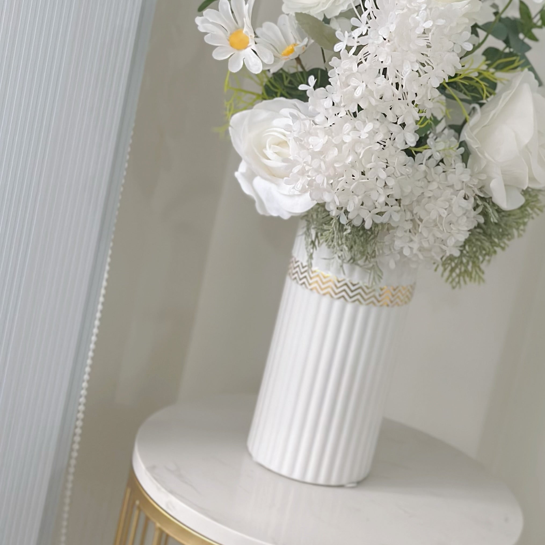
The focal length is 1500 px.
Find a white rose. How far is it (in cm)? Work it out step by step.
Position in the image: (515, 141)
Edge pixels: (505, 208), (525, 71)
Size in the image = √((525 − 505)² + (208 − 71)²) = 138 px
Physical size ≈ 10.6 cm
Depth = focal length × physical size / size in the image = 1500 × 10.6 / 138 = 115.2 cm
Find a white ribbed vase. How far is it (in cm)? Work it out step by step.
Position in the image: (328, 368)
Edge pixels: (304, 481), (350, 266)
Size in the image = √((350 − 304)² + (481 − 266)²) = 220 px
Physical size ≈ 17.7 cm
Depth = focal length × physical size / size in the image = 1500 × 17.7 / 220 = 120.7 cm
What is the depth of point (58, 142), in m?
1.13
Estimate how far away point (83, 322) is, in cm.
119.7
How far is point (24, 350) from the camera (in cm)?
115.3
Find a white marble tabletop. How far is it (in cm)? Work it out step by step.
Position in the image: (330, 525)
Edge pixels: (132, 460), (515, 541)
Size in the image = √((515 − 132)² + (541 − 460)²) = 391 px
Physical size ≈ 31.3 cm
Depth = focal length × physical size / size in the image = 1500 × 31.3 / 391 = 120.1 cm
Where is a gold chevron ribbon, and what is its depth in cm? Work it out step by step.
Position in the image: (348, 287)
Edge pixels: (288, 274), (410, 301)
Size in the image = √((410 − 288)² + (301 − 274)²) = 125 px
Physical size ≈ 10.1 cm
Depth = focal length × physical size / size in the image = 1500 × 10.1 / 125 = 121.2 cm
